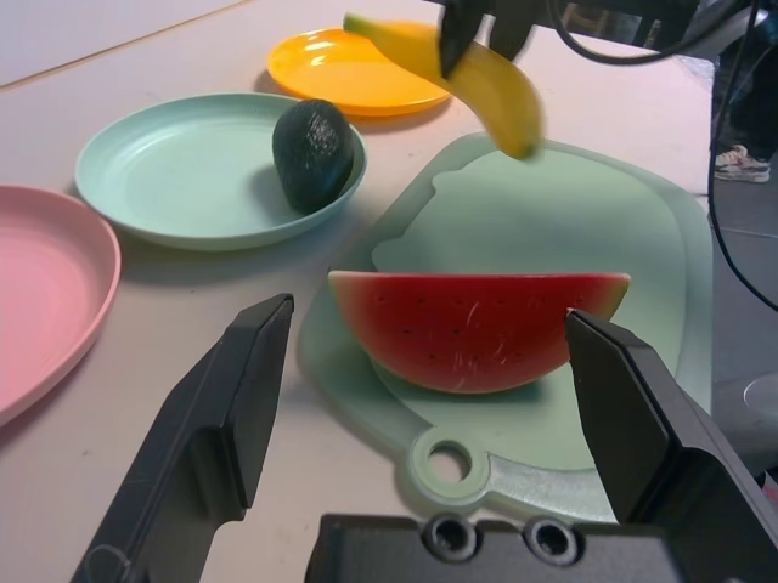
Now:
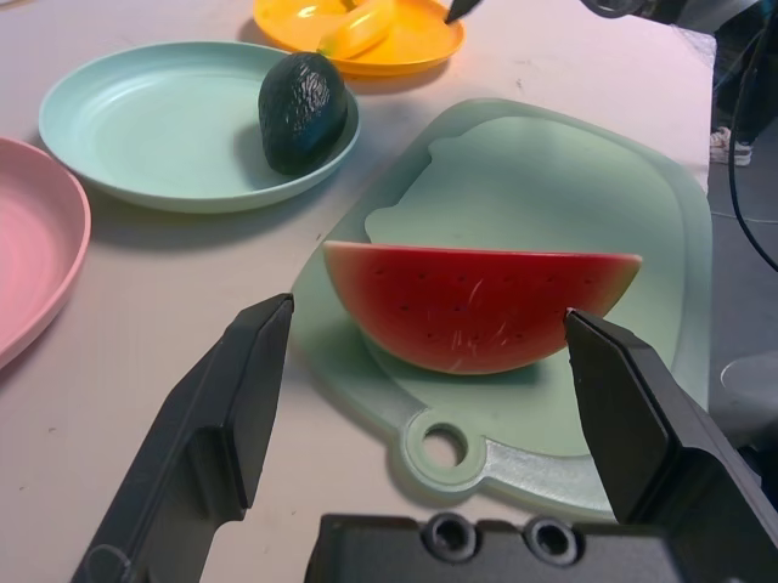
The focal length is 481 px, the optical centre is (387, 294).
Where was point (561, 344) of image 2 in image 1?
[560, 360]
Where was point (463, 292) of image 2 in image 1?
[461, 314]
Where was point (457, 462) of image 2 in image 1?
[462, 477]
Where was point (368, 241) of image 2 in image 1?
[374, 270]
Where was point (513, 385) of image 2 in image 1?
[516, 403]
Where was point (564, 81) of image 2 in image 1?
[563, 112]
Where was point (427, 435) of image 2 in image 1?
[432, 452]
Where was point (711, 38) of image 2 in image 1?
[709, 62]
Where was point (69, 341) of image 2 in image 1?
[101, 372]
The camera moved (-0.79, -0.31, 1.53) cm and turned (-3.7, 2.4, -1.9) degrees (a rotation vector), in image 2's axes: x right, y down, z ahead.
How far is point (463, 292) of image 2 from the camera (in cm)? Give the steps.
Same point in image 1: (461, 314)
Lens distortion: small
With the camera's turn undone = (461, 314) rotated by (3.7, -2.4, 1.9) degrees = (440, 285)
Parallax in x = 440 − 463 = -23 px
Pixels from centre = 440 − 387 = 53 px
Depth = (focal length × move right − pixels from centre × move ahead) ÷ parallax = (481 × (-0.79) − 53 × 1.53) ÷ (-23) = (-379.99 − 81.09) ÷ (-23) = -461.08 ÷ (-23) = 20.0 cm
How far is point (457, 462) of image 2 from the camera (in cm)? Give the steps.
Same point in image 1: (462, 477)
Lens distortion: small
With the camera's turn undone = (462, 477) rotated by (3.7, -2.4, 1.9) degrees = (435, 443)
Parallax in x = 435 − 457 = -22 px
Pixels from centre = 435 − 387 = 48 px
Depth = (focal length × move right − pixels from centre × move ahead) ÷ parallax = (481 × (-0.79) − 48 × 1.53) ÷ (-22) = (-379.99 − 73.44) ÷ (-22) = -453.43 ÷ (-22) = 20.6 cm
